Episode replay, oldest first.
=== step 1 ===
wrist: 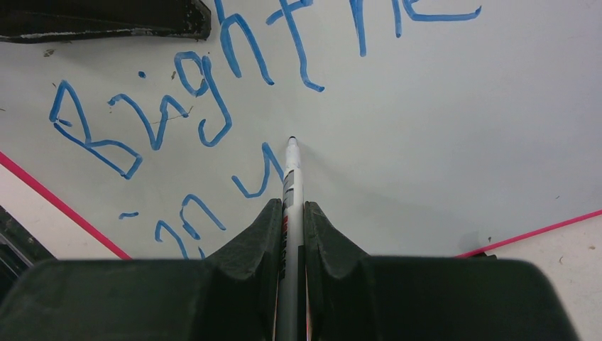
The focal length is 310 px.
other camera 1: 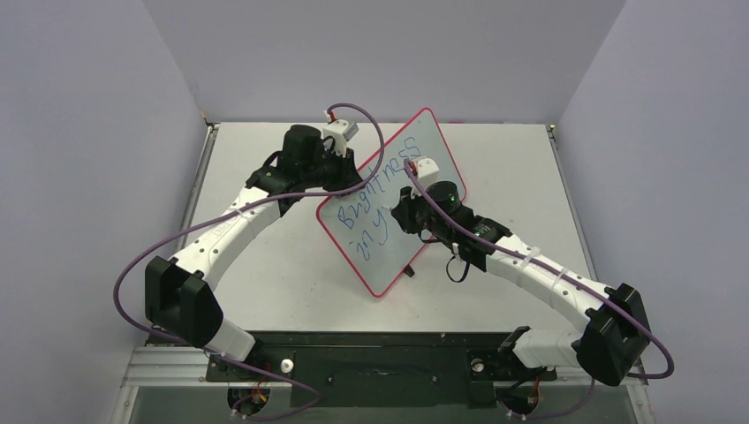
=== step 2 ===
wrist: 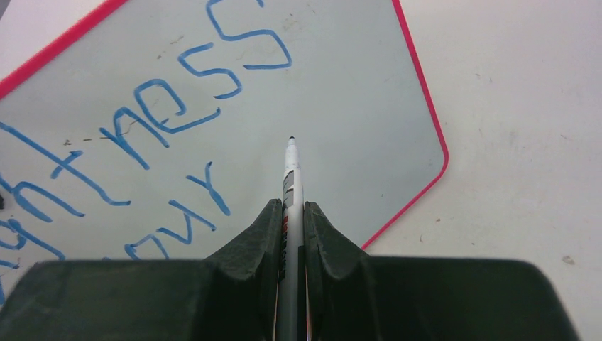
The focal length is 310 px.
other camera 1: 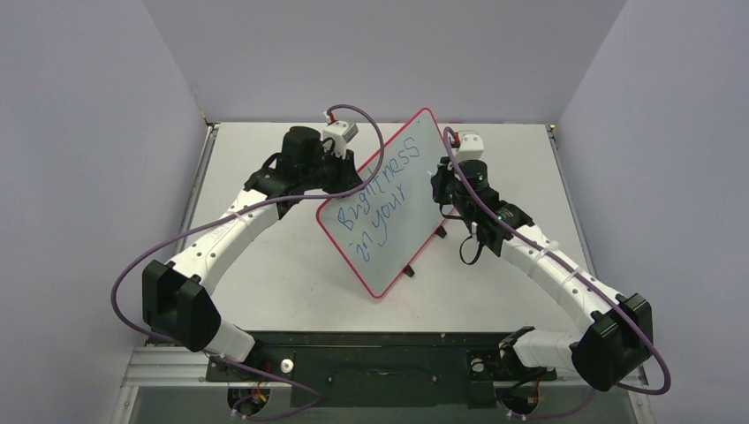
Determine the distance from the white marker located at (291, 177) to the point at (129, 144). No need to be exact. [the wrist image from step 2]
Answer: 4 in
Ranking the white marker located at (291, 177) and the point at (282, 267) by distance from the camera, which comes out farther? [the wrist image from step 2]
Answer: the white marker located at (291, 177)
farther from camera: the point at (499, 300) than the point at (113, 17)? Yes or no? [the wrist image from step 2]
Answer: no
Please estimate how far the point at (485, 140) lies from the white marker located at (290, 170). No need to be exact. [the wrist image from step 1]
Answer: 6 in
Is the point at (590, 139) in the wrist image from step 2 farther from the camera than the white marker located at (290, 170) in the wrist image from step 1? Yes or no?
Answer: yes
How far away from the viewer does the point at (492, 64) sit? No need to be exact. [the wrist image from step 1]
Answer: 7 in
